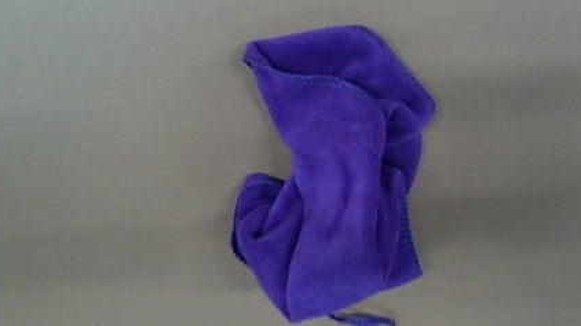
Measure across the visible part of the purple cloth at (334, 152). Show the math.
True span: about 16.6 cm
Edges: (323, 315), (343, 26)
Span in the image = sqrt((343 - 323)^2 + (315 - 26)^2) = 290 px
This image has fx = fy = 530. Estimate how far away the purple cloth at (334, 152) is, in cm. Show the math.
Depth = focal length * true span / span in the image = 530 * 16.6 / 290 = 30.3 cm
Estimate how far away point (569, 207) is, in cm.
35.4
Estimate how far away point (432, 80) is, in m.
0.33
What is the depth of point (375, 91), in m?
0.32
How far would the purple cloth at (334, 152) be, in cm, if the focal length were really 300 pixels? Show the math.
Depth = focal length * true span / span in the image = 300 * 16.6 / 290 = 17.2 cm
